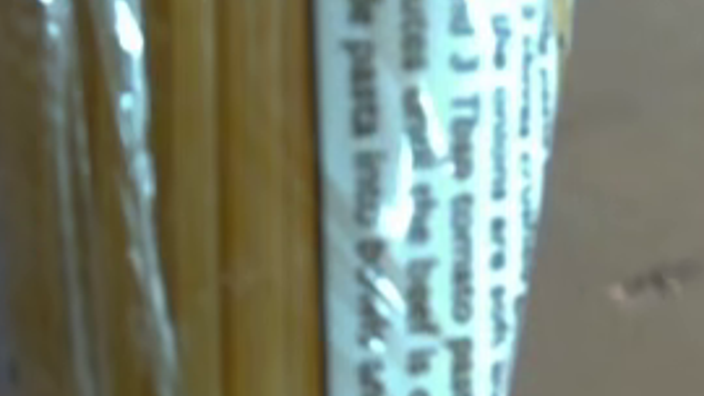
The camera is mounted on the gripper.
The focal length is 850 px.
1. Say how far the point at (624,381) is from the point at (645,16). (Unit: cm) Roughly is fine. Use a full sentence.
The straight-line distance between the point at (624,381) and the point at (645,16) is 9 centimetres.
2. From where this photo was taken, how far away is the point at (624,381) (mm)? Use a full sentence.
From the lens, the point at (624,381) is about 213 millimetres away.
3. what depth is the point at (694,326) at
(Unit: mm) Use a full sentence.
The camera is separated from the point at (694,326) by 208 millimetres.
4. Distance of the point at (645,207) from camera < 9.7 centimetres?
No
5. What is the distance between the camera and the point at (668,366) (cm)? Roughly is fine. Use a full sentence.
In camera coordinates, the point at (668,366) has a depth of 21 centimetres.
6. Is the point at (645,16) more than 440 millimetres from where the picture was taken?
No
